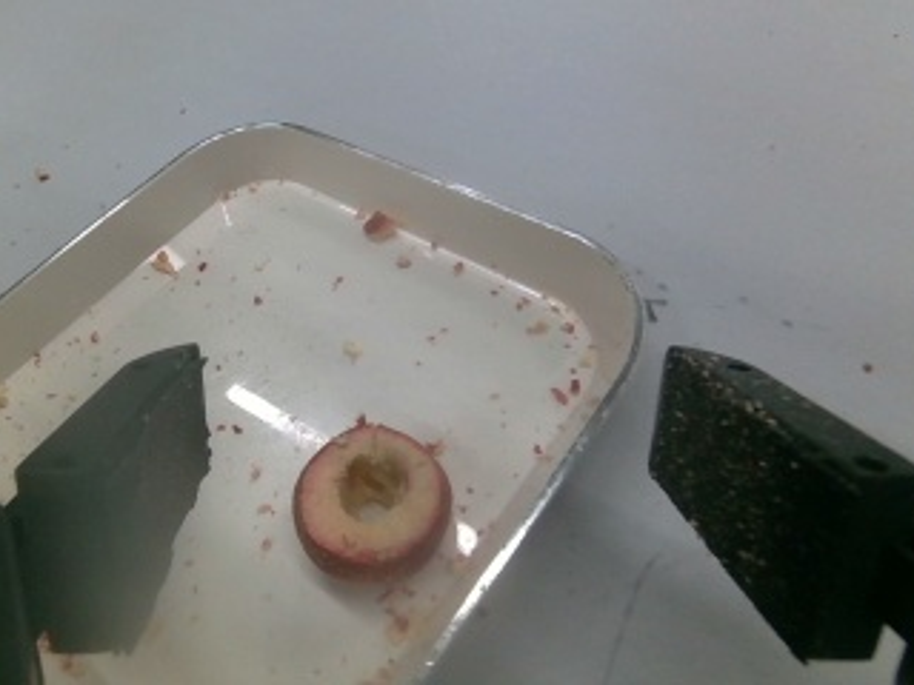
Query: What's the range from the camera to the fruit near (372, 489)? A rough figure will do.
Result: 12 centimetres.
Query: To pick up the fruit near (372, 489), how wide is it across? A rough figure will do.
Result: 3 centimetres.
